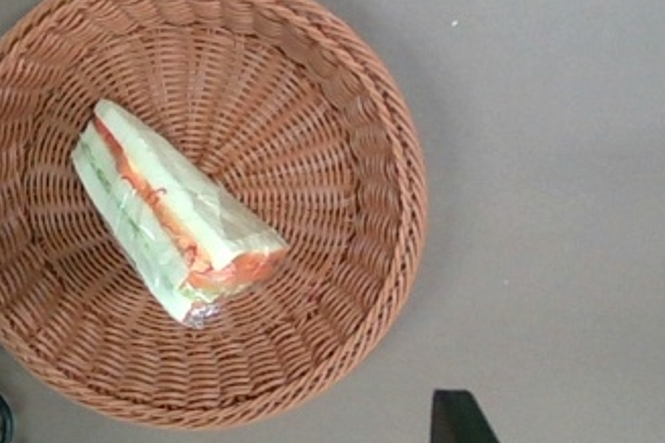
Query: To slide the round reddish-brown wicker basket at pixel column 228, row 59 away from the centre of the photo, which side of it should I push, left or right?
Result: right
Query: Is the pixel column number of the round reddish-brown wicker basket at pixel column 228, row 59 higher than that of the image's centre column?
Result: no
